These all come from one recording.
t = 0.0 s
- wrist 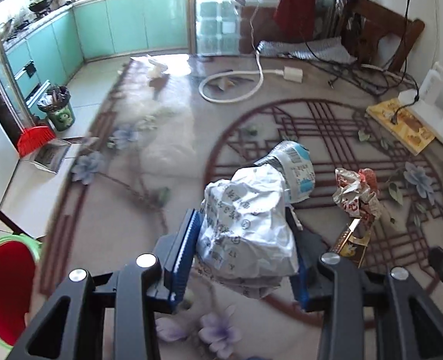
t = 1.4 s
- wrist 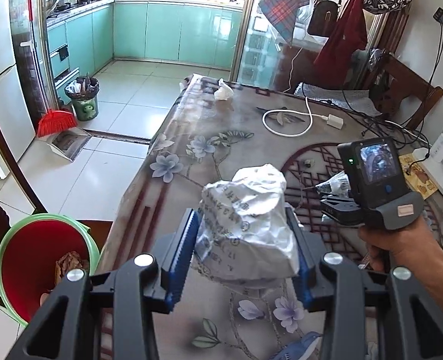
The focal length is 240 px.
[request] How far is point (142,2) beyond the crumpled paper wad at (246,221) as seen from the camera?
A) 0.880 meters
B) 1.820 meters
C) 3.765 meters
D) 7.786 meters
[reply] B
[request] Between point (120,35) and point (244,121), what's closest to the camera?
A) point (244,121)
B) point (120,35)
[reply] A
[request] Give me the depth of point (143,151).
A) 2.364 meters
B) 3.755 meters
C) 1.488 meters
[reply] C
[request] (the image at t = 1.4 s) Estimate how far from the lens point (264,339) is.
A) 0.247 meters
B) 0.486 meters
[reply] A
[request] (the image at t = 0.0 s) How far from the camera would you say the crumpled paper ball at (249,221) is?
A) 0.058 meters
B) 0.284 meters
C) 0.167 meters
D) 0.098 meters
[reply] D
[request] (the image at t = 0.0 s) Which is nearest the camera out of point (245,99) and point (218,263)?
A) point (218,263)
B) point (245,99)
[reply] A
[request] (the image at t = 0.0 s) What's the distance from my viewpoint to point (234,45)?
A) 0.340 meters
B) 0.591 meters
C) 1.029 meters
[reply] C
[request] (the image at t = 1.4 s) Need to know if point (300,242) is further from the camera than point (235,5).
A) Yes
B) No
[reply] B
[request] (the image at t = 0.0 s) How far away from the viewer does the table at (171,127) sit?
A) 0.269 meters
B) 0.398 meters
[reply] B
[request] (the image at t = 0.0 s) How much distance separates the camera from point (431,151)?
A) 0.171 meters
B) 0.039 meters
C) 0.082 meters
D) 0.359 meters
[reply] D
